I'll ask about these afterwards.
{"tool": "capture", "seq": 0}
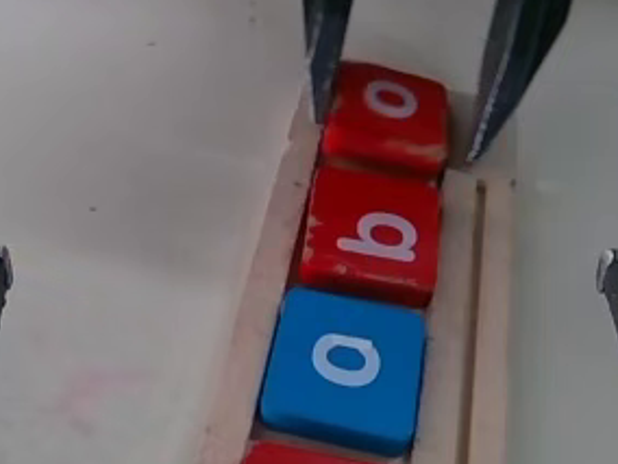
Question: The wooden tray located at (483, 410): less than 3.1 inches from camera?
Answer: Nope.

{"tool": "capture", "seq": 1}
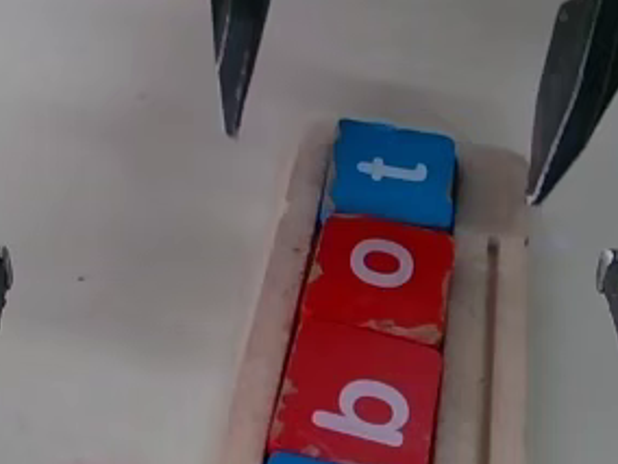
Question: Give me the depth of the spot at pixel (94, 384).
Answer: 7.2 inches.

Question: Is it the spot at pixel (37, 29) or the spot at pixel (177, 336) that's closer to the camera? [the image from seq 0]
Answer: The spot at pixel (177, 336).

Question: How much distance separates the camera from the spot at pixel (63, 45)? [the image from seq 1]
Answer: 9.9 inches.

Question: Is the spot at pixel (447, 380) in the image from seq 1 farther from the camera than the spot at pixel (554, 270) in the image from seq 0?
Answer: Nope.

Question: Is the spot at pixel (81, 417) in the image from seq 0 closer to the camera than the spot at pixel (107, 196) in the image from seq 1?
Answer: Yep.

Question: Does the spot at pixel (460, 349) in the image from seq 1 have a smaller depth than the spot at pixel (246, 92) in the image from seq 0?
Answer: Yep.

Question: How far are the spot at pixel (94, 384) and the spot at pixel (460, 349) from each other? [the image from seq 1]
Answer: 3.1 inches.

